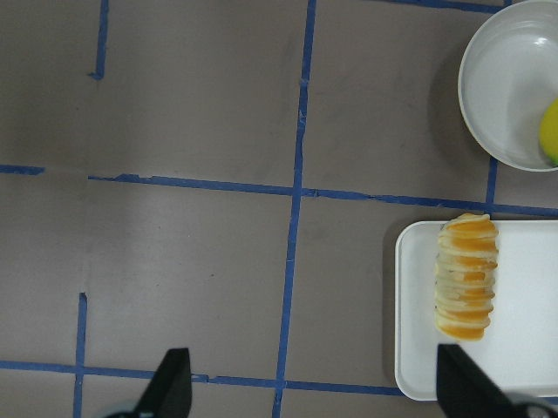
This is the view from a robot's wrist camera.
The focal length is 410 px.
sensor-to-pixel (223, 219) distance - 49.2 centimeters
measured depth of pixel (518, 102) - 48.6 centimeters
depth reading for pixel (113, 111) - 48.2 centimeters
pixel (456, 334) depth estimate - 46.7 centimeters
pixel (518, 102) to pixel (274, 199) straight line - 31.6 centimeters
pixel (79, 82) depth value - 48.0 centimeters
